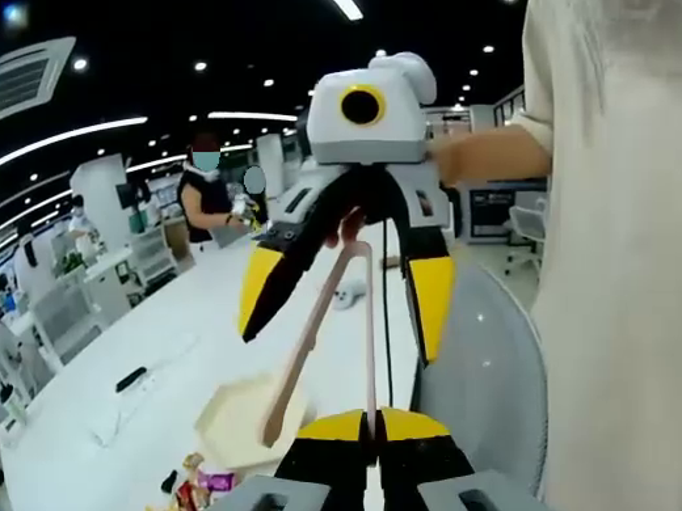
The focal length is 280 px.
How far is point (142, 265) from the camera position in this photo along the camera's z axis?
98.32 inches

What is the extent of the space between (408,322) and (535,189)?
2.62 metres

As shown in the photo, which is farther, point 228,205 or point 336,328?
point 228,205

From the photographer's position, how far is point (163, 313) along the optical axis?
0.88m

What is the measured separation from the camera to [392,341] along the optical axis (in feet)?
1.86

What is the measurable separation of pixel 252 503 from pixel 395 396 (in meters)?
0.44

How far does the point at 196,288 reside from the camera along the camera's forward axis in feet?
3.44

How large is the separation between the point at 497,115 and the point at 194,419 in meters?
6.76

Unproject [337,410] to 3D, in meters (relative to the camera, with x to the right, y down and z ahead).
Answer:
(-0.010, 0.259, 0.416)

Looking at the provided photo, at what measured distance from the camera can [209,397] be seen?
474 mm

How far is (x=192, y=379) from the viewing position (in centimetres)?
53.2

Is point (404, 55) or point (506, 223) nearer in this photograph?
point (404, 55)

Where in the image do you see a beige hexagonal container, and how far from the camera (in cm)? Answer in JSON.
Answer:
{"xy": [232, 409], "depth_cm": 43.3}

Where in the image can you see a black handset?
[130,380]

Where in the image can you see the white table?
(138, 443)

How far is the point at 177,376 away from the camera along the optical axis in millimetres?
542

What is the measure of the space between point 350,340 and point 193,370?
0.39 meters

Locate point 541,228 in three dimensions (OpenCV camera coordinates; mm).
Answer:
(1598, -254, 1823)

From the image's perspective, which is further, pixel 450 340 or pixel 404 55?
pixel 450 340

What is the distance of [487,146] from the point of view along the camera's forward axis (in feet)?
0.89
